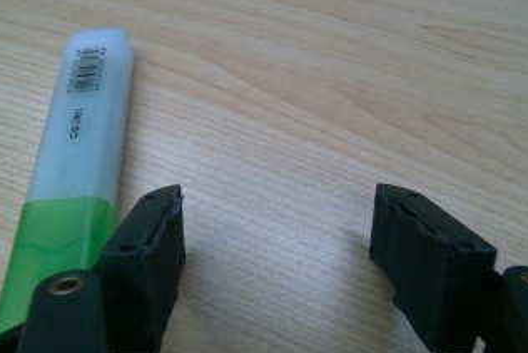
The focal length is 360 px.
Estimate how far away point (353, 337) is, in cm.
9.8
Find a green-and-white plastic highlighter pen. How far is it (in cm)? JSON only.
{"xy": [66, 221], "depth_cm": 9.9}
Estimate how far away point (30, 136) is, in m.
0.133
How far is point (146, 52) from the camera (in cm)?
15.7
